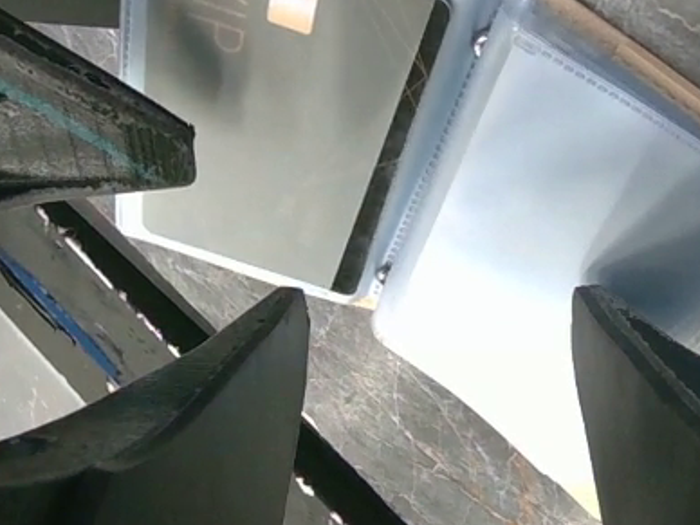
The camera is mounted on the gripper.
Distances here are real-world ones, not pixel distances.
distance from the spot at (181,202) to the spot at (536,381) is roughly 8.9 centimetres
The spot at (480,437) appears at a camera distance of 20.8 centimetres.
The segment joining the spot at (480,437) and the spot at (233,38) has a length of 12.2 centimetres.
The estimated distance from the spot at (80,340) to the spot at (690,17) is 32.9 centimetres.
